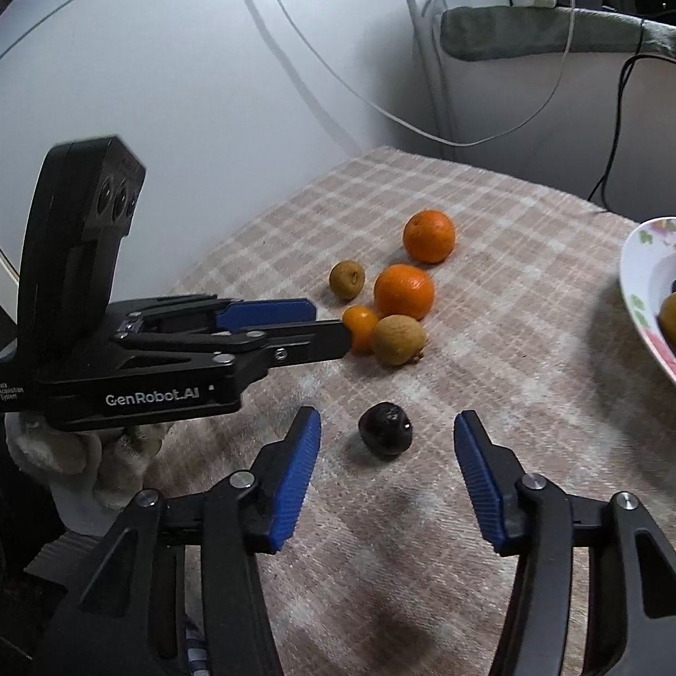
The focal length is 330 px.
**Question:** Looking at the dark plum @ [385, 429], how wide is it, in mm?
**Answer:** 23mm.

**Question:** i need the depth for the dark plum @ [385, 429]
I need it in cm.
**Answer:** 13.9cm.

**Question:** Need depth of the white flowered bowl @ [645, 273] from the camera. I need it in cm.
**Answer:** 15.5cm.

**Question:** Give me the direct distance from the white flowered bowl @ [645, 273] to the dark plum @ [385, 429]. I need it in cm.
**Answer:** 17.9cm.

